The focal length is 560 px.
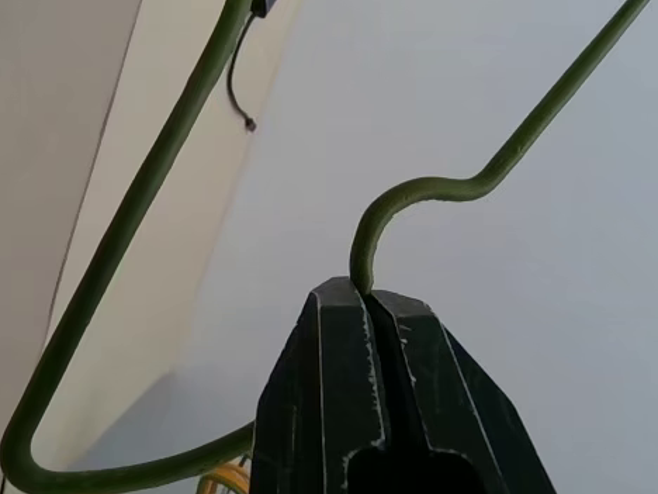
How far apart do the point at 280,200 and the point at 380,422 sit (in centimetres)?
59.3

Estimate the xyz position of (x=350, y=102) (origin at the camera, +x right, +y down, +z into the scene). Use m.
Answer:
(0.025, -0.165, 0.641)

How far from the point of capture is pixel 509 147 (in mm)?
110

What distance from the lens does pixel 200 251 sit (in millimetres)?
607

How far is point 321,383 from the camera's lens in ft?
0.214

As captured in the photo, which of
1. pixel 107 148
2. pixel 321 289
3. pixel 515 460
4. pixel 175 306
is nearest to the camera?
pixel 515 460

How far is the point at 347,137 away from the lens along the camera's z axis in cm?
64.3

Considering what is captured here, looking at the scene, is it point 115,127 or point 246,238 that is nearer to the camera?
point 115,127

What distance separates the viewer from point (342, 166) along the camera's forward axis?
64.4 centimetres

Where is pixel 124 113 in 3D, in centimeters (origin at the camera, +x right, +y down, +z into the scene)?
(-11.2, -7.3, 30.3)

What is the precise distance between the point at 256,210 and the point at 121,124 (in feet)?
1.132

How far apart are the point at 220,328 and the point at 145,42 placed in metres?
0.405

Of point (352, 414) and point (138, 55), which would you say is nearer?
point (352, 414)

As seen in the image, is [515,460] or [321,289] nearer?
[515,460]

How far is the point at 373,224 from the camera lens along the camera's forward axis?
0.311 feet

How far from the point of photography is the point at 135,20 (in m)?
0.286

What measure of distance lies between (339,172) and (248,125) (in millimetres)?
116

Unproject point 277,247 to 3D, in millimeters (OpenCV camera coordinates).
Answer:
(-60, 0, 648)

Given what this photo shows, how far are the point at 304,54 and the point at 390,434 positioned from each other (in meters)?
0.629

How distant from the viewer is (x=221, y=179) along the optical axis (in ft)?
1.931

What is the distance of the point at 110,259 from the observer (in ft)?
0.280

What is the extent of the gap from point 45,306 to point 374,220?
0.261 m

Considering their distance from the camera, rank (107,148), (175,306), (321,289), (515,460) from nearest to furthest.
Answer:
(515,460) < (321,289) < (107,148) < (175,306)
